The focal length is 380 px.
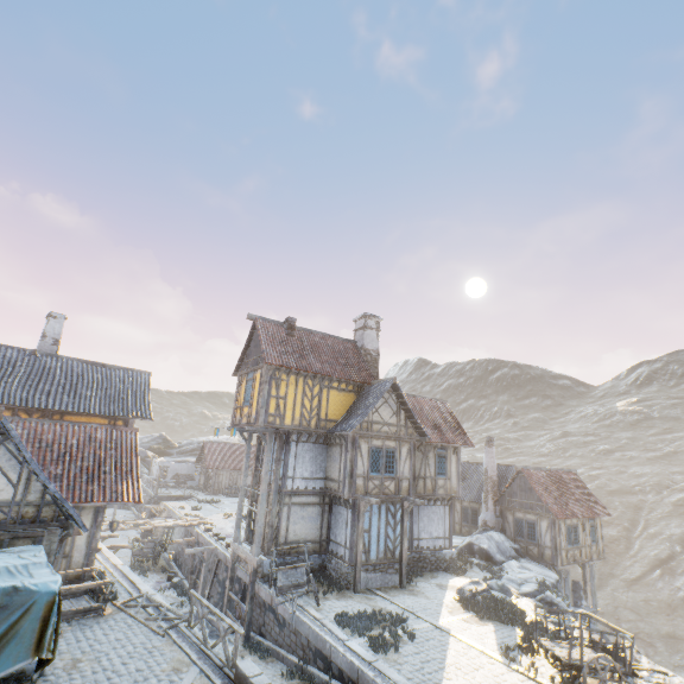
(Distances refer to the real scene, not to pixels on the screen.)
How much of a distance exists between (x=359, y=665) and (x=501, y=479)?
23494mm

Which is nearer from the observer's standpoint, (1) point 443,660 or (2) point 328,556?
(1) point 443,660

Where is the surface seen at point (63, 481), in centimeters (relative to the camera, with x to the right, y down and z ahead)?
(-1092, 555, 1451)

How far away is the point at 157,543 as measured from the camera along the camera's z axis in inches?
1088

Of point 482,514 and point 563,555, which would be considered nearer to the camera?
point 563,555

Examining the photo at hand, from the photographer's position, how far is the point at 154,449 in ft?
199

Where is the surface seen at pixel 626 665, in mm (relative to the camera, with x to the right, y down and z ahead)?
(8060, 9242, 10745)

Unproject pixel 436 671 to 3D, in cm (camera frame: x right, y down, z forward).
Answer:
(280, 987, 1113)

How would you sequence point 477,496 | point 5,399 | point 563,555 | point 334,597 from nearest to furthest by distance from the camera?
point 334,597 → point 5,399 → point 563,555 → point 477,496

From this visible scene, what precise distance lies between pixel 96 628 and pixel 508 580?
18526 mm

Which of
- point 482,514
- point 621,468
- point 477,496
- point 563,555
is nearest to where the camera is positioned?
point 563,555

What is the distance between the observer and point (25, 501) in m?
9.94

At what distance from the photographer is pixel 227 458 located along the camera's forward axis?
1825 inches

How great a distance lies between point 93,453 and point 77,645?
738cm

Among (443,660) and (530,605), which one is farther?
(530,605)

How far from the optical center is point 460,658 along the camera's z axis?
12.0m

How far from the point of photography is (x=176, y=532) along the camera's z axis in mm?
29958

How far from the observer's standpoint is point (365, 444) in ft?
62.1

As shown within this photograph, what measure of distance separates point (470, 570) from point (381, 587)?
7110 millimetres

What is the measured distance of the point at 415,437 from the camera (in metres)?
20.5

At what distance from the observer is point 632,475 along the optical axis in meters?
62.4

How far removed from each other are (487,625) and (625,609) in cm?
3486

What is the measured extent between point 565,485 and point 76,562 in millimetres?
30938
